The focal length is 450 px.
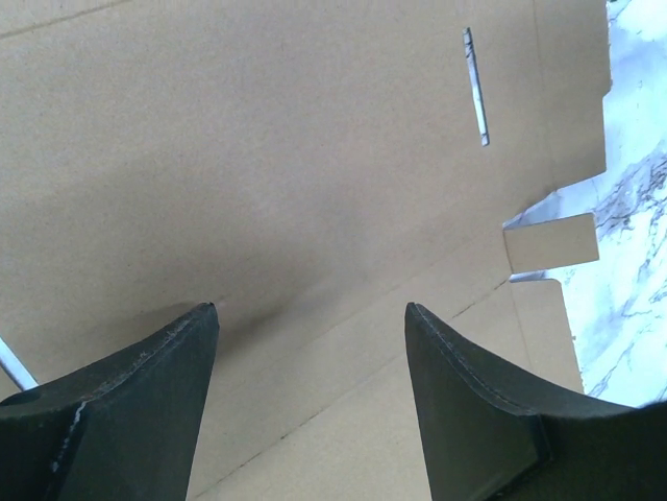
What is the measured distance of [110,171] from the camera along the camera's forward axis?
134 millimetres

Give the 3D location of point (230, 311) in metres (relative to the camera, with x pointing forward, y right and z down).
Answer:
(0.163, -0.037, 0.022)

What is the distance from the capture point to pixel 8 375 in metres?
0.133

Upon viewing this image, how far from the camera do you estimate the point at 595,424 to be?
4.4cm

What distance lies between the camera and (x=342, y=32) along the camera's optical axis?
15.8 cm

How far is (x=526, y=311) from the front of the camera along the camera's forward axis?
0.810 ft

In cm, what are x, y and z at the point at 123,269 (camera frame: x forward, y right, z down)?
(14.2, -6.6, 0.6)

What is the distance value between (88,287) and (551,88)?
215mm

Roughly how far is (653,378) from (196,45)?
1.284 feet

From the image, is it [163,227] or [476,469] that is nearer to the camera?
[476,469]

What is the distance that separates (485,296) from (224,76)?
16.0 centimetres

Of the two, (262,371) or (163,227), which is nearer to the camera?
(163,227)

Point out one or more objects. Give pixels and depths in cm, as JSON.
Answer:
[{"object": "cardboard", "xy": [302, 157], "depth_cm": 16.2}]

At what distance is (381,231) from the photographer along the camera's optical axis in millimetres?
187

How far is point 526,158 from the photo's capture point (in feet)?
0.716

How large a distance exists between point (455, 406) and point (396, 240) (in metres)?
0.108

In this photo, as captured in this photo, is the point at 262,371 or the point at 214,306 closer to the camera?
the point at 214,306

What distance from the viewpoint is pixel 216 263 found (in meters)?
0.156
